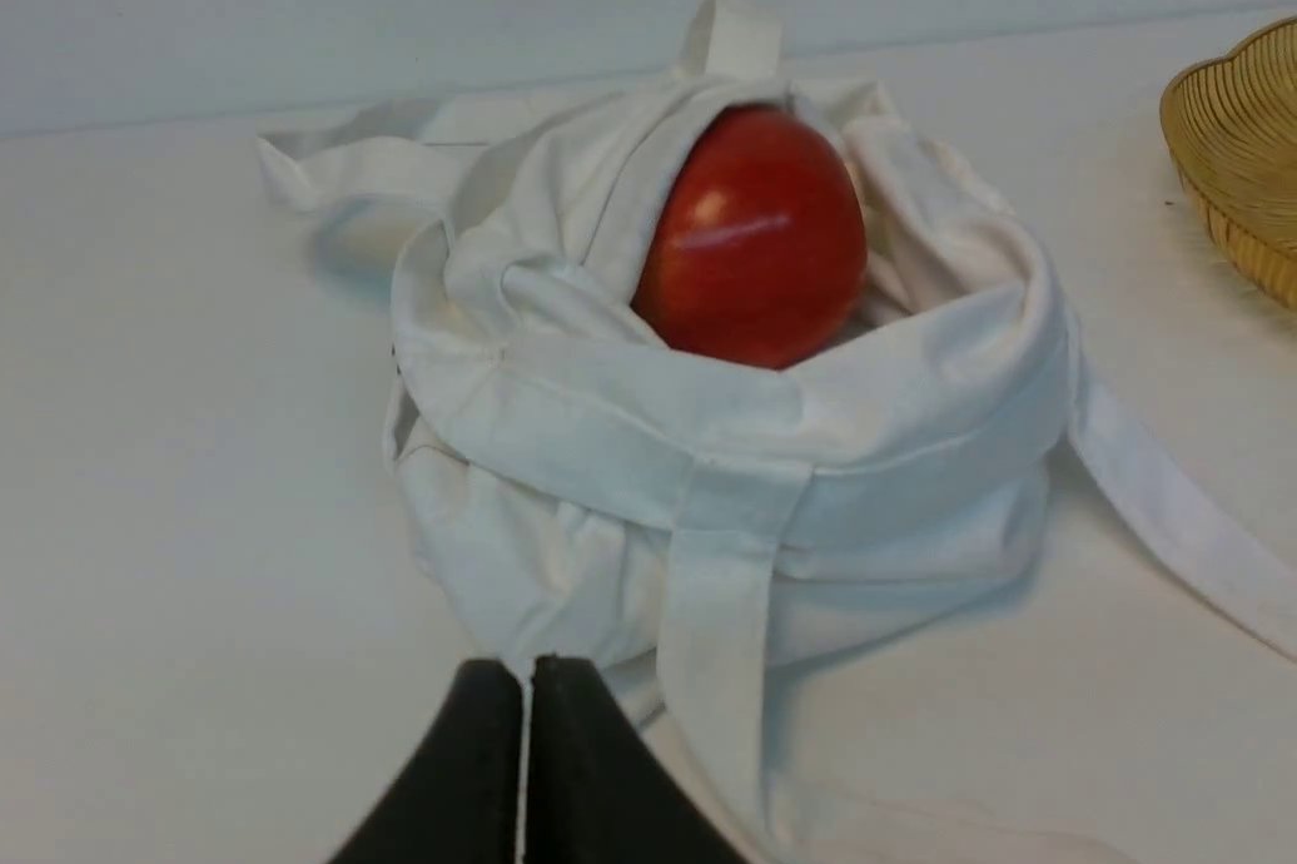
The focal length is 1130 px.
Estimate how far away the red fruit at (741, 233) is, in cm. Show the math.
Actual span ≈ 5.7 cm
Edge pixels: (664, 209), (862, 271)
Span in pixels = √((862 - 664)² + (271 - 209)²) = 207 px
Distance = focal length · actual span / span in pixels = 1130 · 5.7 / 207 = 31.1 cm
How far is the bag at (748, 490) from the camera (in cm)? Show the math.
Actual span ≈ 15.8 cm
Edge pixels: (533, 657), (1047, 258)
Span in pixels = √((1047 - 533)² + (657 - 258)²) = 651 px
Distance = focal length · actual span / span in pixels = 1130 · 15.8 / 651 = 27.4 cm
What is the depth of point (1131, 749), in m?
0.26
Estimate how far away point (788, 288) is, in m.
0.29
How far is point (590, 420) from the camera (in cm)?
26.3
